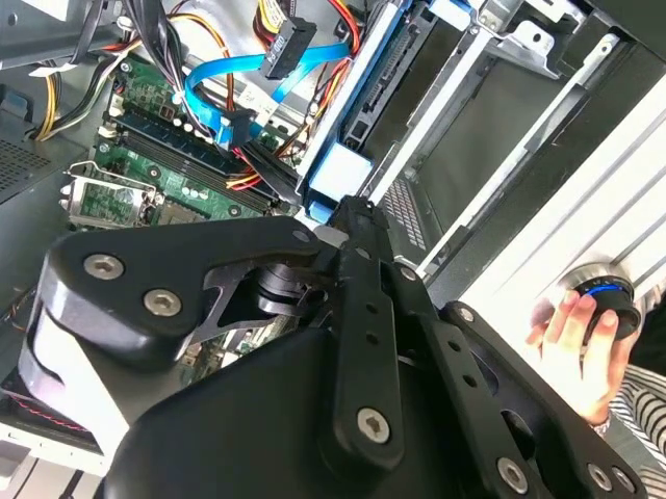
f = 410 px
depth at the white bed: White bed not visible
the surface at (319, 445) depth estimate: 0.062 meters
